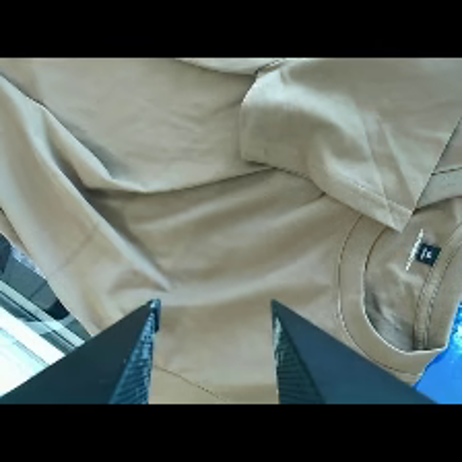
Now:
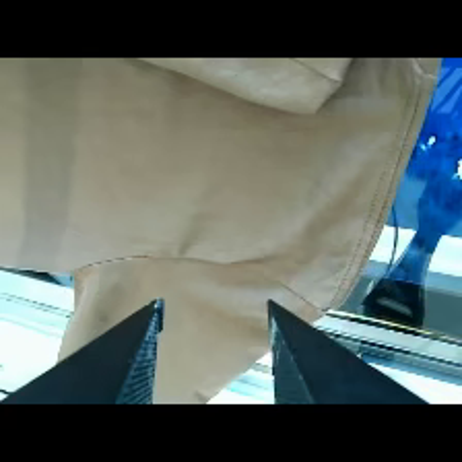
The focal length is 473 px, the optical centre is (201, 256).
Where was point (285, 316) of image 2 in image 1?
on the gripper
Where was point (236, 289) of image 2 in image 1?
out of view
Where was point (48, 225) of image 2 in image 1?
hidden
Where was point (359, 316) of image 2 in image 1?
out of view
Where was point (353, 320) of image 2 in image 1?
out of view
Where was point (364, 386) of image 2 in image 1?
on the gripper
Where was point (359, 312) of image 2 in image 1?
out of view
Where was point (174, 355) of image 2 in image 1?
out of view
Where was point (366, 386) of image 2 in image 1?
on the gripper
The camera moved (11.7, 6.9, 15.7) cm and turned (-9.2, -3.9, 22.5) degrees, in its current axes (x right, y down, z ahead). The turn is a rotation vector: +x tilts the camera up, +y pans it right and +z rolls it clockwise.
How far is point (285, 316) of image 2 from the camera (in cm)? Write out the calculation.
Match in image 1: it moves with the camera, so can't triangulate
Depth ≈ 14.9 cm
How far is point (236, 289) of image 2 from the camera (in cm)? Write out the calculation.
Match in image 1: out of view, so can't triangulate
Depth ≈ 32.8 cm
